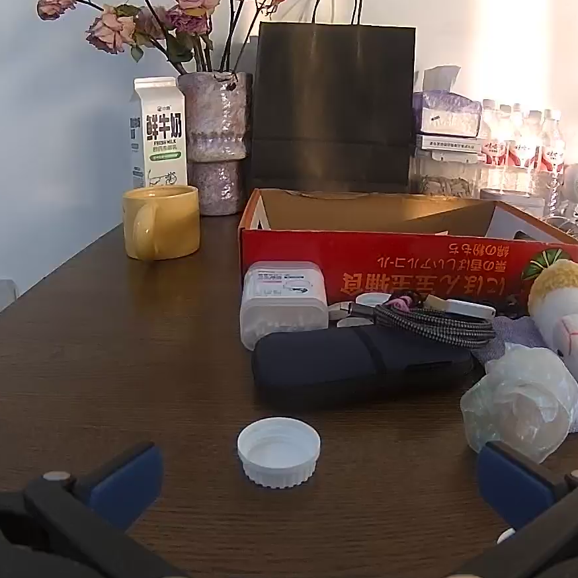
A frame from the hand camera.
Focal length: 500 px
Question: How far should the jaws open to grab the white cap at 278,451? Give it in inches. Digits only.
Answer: 1.5

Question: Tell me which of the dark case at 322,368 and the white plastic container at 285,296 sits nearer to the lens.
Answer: dark case

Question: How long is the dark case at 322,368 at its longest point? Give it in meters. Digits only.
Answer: 0.139

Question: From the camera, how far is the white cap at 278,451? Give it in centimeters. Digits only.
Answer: 23.4

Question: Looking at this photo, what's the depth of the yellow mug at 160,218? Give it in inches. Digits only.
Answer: 20.9

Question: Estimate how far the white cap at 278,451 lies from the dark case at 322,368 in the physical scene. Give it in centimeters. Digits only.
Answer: 7.1

